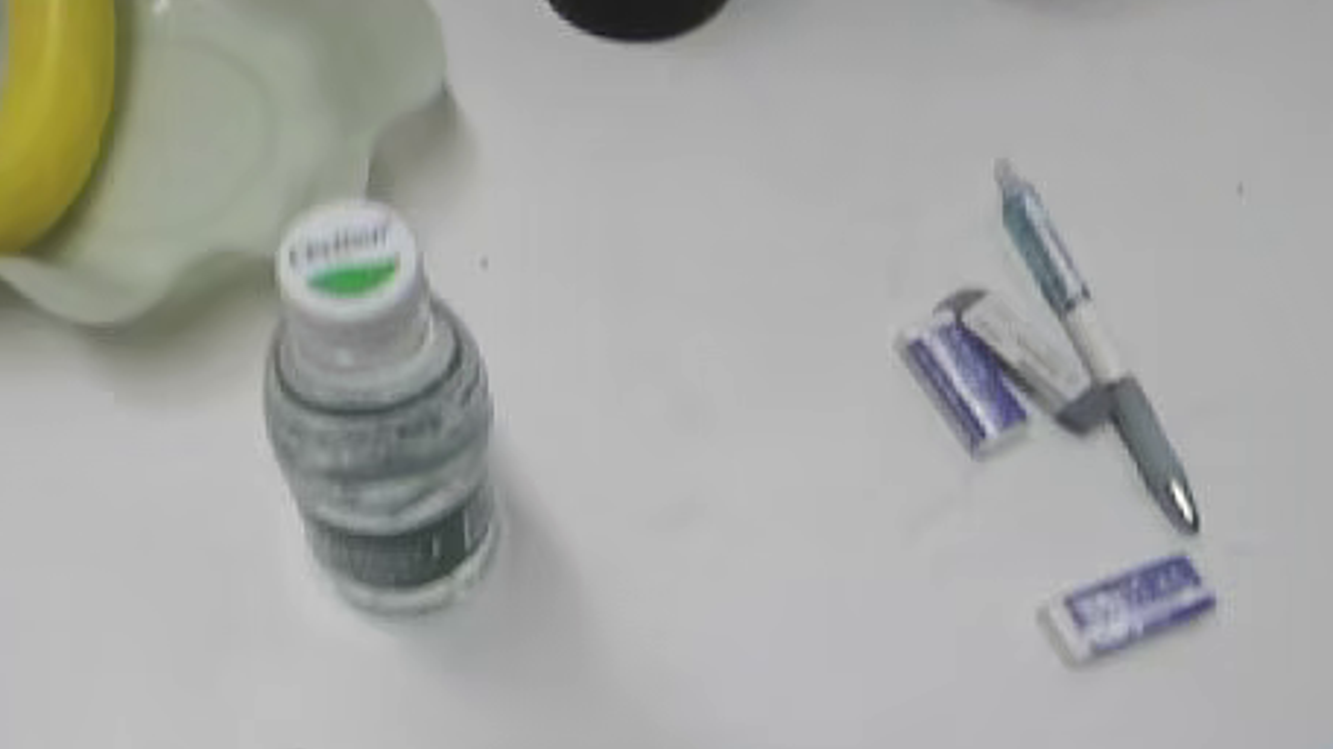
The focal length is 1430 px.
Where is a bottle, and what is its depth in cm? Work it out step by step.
Location: (381, 413)
Endpoints: (266, 414), (488, 398)
Span in pixels = √((488 − 266)² + (414 − 398)²) = 223 px
Actual span ≈ 5.5 cm
Depth = focal length × actual span / span in pixels = 1430 × 5.5 / 223 = 35.3 cm
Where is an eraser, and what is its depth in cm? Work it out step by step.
Location: (1153, 598)
Endpoints: (1053, 638), (1199, 579)
Span in pixels = √((1199 − 1053)² + (638 − 579)²) = 157 px
Actual span ≈ 4.8 cm
Depth = focal length × actual span / span in pixels = 1430 × 4.8 / 157 = 43.7 cm
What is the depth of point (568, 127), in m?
0.524
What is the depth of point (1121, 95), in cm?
52.3
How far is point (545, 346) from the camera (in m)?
0.489
